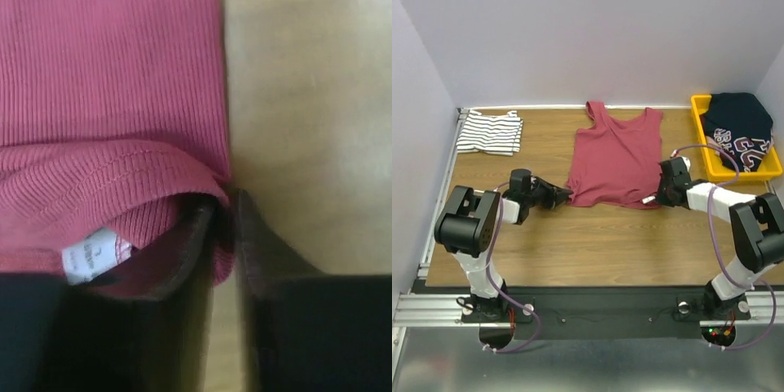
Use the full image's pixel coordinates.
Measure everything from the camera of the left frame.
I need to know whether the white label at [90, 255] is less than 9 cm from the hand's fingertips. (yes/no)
Yes

